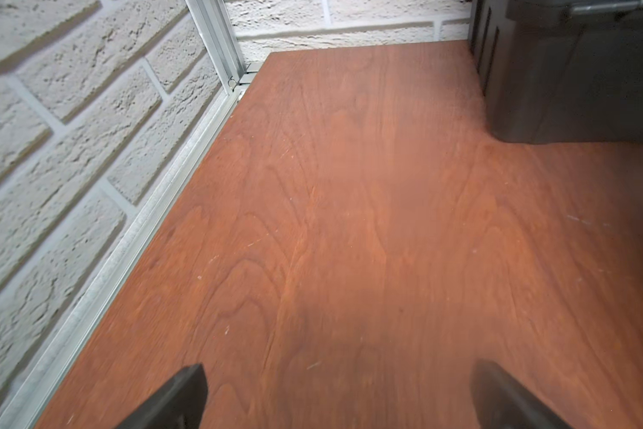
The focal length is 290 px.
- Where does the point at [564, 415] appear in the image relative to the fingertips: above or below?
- below
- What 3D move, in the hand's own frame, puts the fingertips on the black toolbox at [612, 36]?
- right: 15.1cm, up: 9.7cm, forward: 12.1cm
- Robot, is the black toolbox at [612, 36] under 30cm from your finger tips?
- yes
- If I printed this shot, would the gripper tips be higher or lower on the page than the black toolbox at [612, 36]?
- lower
